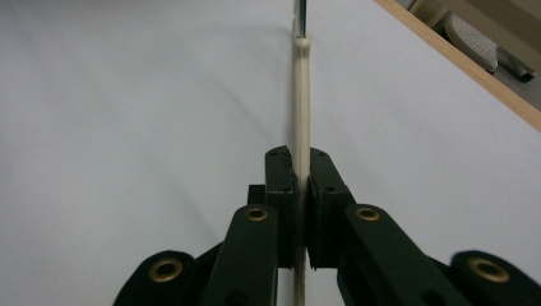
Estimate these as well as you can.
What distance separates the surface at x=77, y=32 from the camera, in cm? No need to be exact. 23
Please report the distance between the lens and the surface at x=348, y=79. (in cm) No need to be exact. 29
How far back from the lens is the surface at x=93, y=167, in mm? 177
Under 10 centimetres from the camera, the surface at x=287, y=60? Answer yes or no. No
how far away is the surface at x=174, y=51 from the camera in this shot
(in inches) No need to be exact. 10
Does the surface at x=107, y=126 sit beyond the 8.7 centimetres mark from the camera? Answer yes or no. Yes
